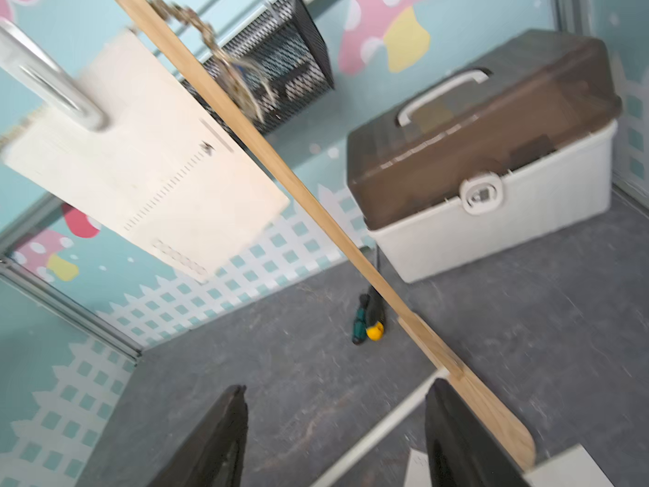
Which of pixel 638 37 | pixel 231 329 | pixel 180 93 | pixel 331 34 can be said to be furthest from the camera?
pixel 231 329

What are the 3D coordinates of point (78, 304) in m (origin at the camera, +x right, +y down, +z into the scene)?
(-0.668, 0.152, 0.866)

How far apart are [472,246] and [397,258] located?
11.4 centimetres

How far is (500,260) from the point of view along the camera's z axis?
478mm

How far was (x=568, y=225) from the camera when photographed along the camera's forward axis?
0.45 m

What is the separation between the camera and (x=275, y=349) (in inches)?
24.64

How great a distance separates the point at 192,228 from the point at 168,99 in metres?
0.09

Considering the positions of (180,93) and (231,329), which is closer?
(180,93)

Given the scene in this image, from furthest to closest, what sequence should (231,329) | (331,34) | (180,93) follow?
(231,329)
(331,34)
(180,93)

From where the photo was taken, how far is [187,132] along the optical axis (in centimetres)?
20.3

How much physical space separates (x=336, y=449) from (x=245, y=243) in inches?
12.59

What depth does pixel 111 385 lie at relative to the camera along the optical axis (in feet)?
2.94

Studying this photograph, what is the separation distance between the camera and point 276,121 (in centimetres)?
39.0

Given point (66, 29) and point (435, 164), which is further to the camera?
point (66, 29)

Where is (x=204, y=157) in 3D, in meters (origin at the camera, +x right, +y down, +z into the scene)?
(-0.082, -0.055, 0.213)

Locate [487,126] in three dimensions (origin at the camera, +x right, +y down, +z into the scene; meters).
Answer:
(0.200, -0.133, 0.371)

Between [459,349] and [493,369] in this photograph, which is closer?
[493,369]

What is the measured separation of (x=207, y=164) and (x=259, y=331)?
529 millimetres

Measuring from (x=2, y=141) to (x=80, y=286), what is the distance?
81.7 cm

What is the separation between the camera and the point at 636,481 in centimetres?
26.8

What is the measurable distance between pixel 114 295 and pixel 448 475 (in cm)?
96.8

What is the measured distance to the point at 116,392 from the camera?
90.0 cm

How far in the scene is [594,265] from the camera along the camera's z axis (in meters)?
0.40
